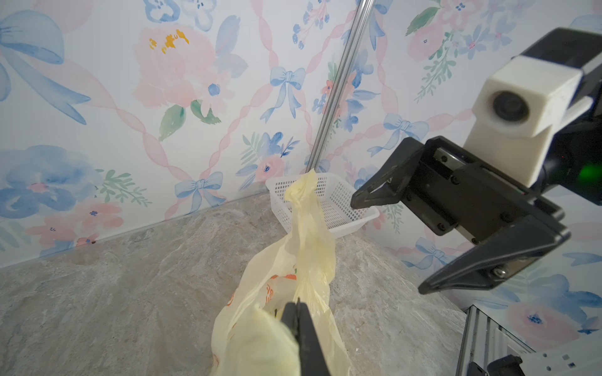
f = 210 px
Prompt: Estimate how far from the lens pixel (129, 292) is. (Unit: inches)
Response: 16.5 inches

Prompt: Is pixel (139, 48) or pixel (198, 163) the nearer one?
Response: Pixel (139, 48)

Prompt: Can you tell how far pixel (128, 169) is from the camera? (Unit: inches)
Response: 18.8 inches

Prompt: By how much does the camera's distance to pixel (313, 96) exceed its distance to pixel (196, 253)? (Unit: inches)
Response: 9.5 inches

